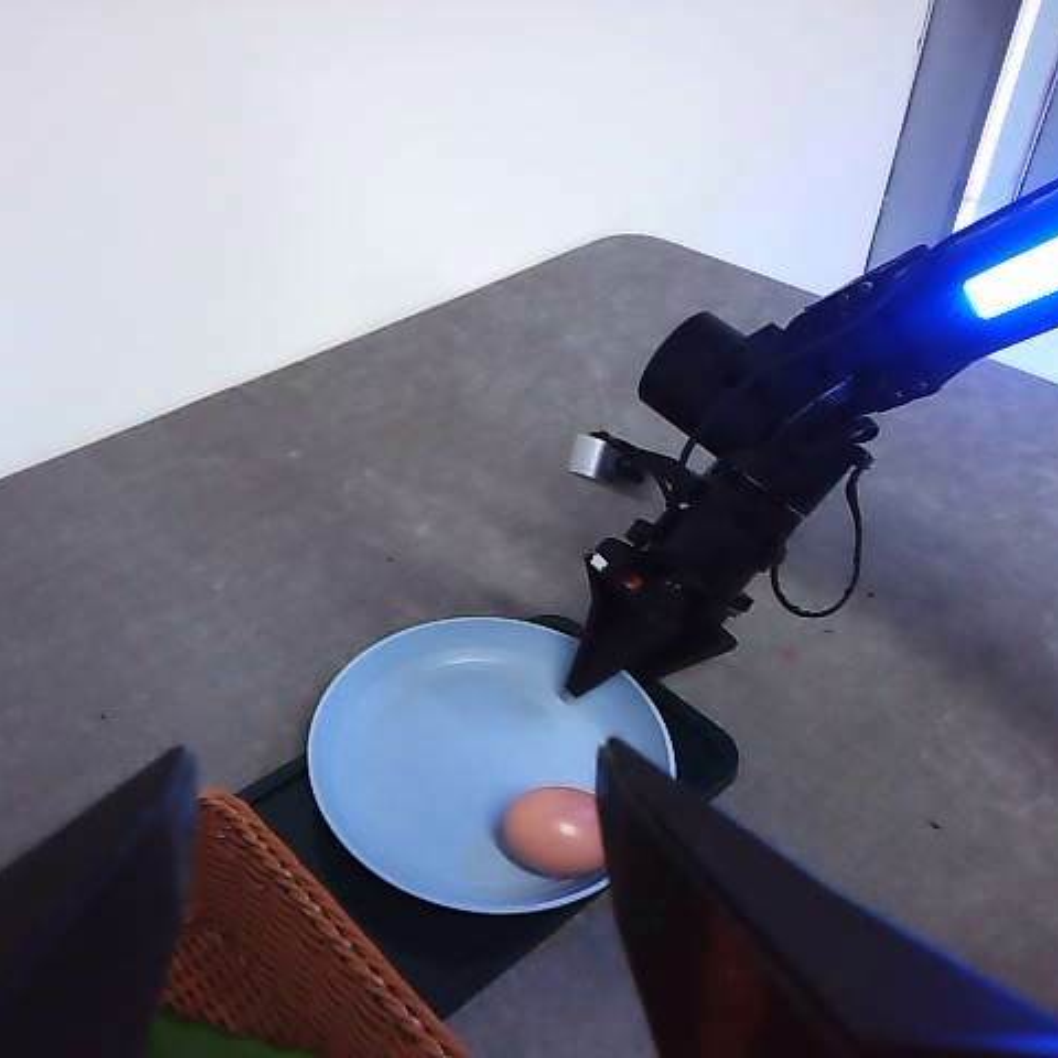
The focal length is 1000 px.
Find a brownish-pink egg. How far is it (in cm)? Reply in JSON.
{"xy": [552, 838], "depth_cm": 51.6}
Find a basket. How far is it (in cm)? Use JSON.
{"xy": [278, 968], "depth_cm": 46.4}
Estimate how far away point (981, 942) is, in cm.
49.7
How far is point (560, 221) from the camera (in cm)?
114.4
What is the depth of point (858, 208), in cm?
157.8
